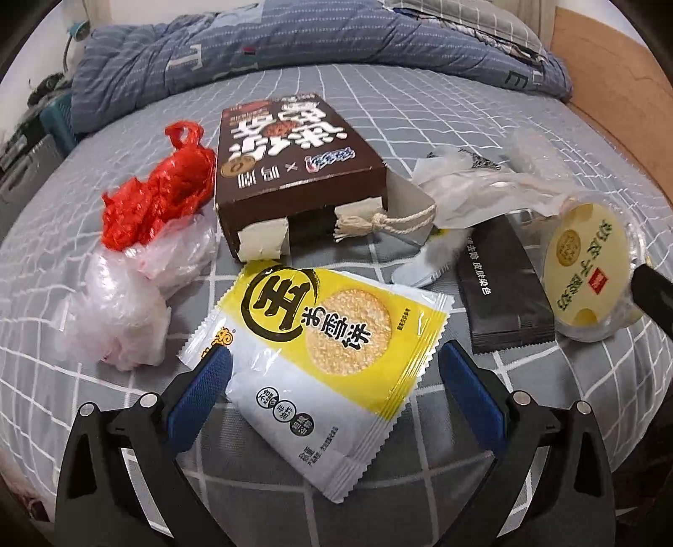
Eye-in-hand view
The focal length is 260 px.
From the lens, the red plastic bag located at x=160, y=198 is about 13.5 cm away.
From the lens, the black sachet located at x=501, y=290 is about 12.6 cm away.
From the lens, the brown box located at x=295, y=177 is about 12.0 cm away.
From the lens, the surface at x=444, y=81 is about 49.0 cm away.
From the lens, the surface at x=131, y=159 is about 27.1 cm away.
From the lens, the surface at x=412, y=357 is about 9.6 cm away.
